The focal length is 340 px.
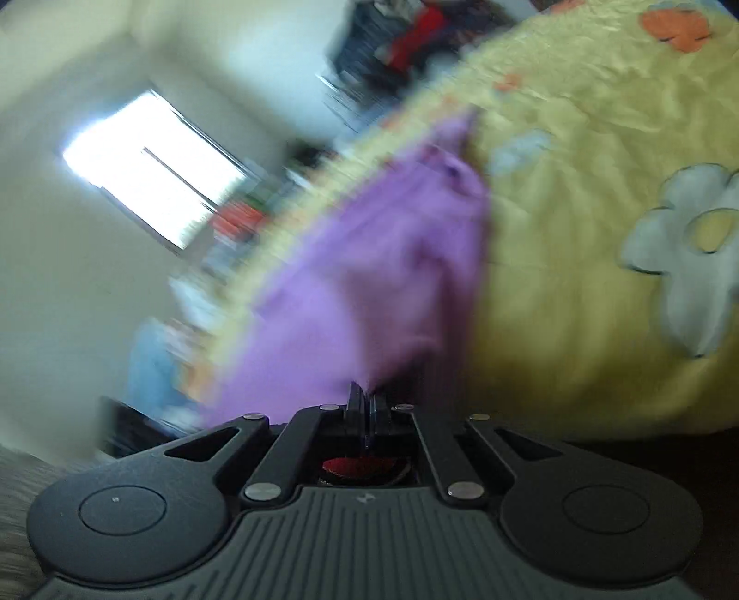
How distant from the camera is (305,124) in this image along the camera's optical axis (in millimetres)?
2937

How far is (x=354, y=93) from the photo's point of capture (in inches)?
74.54

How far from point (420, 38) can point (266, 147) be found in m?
1.947

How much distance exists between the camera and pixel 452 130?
393mm

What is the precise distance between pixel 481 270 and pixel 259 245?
981mm

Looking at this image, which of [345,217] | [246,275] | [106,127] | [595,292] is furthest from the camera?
[106,127]

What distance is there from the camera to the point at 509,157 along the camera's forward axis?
0.268 metres

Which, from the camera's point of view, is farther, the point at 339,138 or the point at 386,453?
the point at 339,138

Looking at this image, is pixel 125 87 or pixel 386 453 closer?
pixel 386 453

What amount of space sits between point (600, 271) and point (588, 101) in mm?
190

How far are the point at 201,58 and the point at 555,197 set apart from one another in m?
3.778

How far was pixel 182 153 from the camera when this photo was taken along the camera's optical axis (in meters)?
2.491

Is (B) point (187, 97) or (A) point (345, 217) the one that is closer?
(A) point (345, 217)

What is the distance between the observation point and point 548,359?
0.481ft

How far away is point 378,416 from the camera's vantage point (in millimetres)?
97

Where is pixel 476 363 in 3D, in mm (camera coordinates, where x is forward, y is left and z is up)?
(179, -59, -29)

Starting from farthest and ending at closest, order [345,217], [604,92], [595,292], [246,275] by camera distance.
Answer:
[246,275]
[345,217]
[604,92]
[595,292]

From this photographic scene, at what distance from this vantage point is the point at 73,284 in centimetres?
175.2

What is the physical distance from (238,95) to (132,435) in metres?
3.497

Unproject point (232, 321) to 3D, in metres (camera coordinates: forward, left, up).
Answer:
(0.771, 0.315, -0.025)

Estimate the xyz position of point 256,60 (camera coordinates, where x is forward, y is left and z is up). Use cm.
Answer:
(244.0, 101.3, 228.6)

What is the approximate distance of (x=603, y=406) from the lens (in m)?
0.119

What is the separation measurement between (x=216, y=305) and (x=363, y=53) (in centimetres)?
185.7
